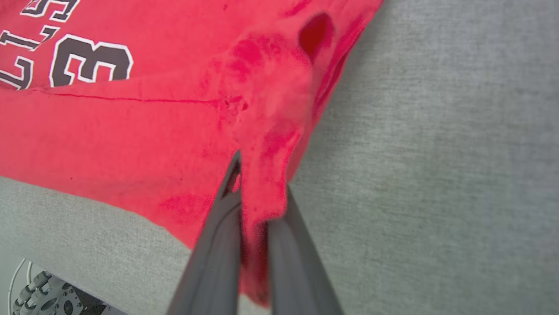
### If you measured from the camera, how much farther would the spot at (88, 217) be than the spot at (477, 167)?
6.1cm

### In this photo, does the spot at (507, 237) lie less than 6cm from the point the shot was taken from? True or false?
false

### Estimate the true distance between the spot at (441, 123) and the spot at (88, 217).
22.1cm

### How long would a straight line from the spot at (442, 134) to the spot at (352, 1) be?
7.2cm

